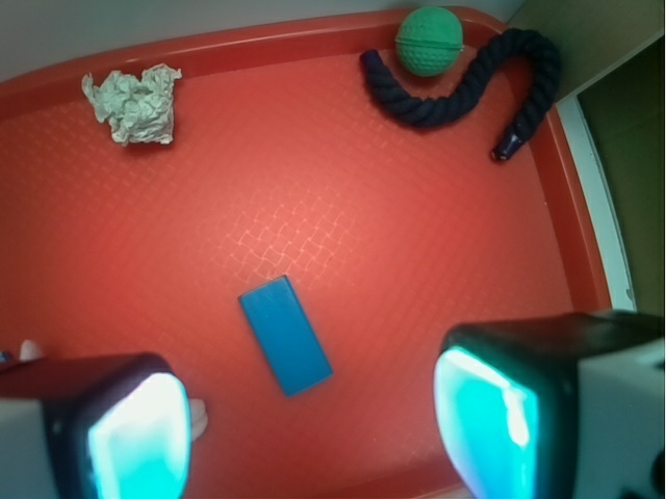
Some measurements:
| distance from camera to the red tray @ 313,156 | 8.6 in. |
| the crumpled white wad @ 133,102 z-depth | 7.8 in. |
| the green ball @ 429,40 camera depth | 7.9 in. |
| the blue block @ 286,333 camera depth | 7.7 in. |
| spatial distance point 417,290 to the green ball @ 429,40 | 6.0 in. |
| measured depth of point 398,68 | 8.8 in. |
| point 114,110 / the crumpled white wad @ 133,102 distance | 0.5 in. |
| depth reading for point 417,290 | 8.5 in. |
